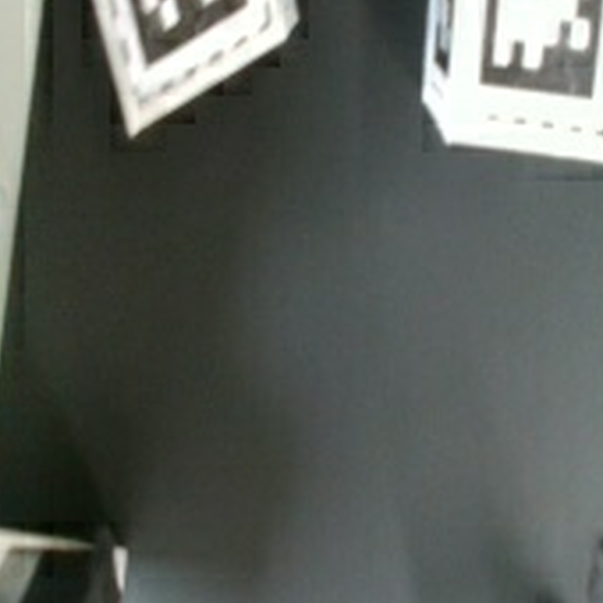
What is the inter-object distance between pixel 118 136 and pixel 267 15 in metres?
0.052

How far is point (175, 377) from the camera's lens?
0.471ft

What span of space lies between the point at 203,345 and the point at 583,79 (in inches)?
3.57

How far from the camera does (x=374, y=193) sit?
13.2cm

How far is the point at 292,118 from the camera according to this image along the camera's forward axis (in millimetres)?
130

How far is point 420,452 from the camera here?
0.143 m

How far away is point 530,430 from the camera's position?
0.140 m

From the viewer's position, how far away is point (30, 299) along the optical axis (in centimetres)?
14.2

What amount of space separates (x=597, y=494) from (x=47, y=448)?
0.467 feet

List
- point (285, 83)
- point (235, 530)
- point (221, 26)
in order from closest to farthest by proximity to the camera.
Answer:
point (221, 26)
point (285, 83)
point (235, 530)

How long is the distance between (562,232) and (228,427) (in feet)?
0.282

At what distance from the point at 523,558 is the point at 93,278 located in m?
0.117

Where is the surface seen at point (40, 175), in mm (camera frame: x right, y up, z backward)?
(-62, 17, -136)

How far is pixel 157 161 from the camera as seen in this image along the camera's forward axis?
0.134 metres

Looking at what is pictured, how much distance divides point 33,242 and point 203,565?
6.4 centimetres

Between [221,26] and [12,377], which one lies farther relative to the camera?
[12,377]

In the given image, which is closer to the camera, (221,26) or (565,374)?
(221,26)

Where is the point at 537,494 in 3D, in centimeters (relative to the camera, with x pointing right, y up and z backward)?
(6.1, -2.8, -14.3)

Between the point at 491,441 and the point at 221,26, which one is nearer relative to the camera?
the point at 221,26

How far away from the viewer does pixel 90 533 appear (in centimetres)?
15.3

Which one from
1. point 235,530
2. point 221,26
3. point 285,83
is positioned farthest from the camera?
point 235,530

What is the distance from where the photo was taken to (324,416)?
5.63 inches

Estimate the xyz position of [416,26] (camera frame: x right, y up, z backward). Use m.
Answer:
(0.026, 0.035, -0.125)
